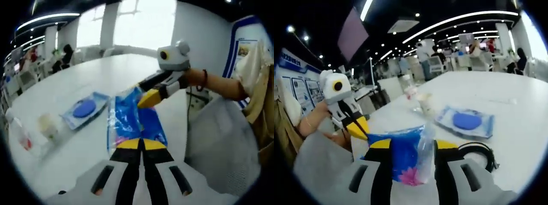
Give an estimate of the distance between the blue-disc pouch near (x=467, y=121) and the surface at (x=412, y=51). Measure in m. Round it.
5.3 m.
Which sits further from the lens, the blue-disc pouch near (x=467, y=121) or the surface at (x=424, y=81)?
The surface at (x=424, y=81).
distance from the surface at (x=466, y=47) to the surface at (x=387, y=65), in m? Round it.
4.1 m.
what depth is the surface at (x=412, y=51) at
Measure in m. Round it.
4.7 m.
From the camera, how far is the surface at (x=387, y=65), in m? Round it.
4.8 m.
What is the distance between the camera and the surface at (x=466, y=47), in m? Round it.
2.3 m.
